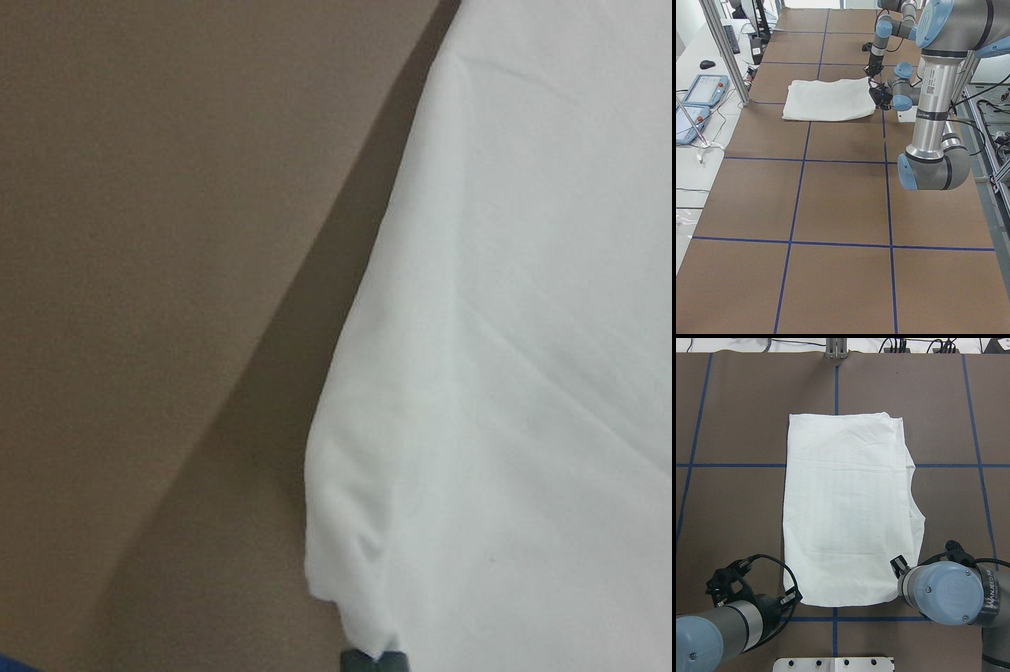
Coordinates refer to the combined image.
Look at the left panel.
The shirt located at (580, 352) from point (63, 403), distance?
A: 11 centimeters
B: 6 centimeters
C: 19 centimeters
D: 4 centimeters
-> C
Point (597, 597) from point (641, 395), distance?
A: 8 centimeters
B: 16 centimeters
-> A
Point (444, 312) from point (393, 102), distance?
A: 8 centimeters
B: 4 centimeters
C: 14 centimeters
-> A
Point (200, 461) from point (466, 471), distance?
A: 3 centimeters
B: 9 centimeters
C: 5 centimeters
-> B
Is the camera closer to the shirt located at (580, 352) than to point (200, 461)?
A: No
B: Yes
-> A
Between point (641, 395) and point (466, 471), which is at greater depth?
A: point (466, 471)
B: point (641, 395)
-> B
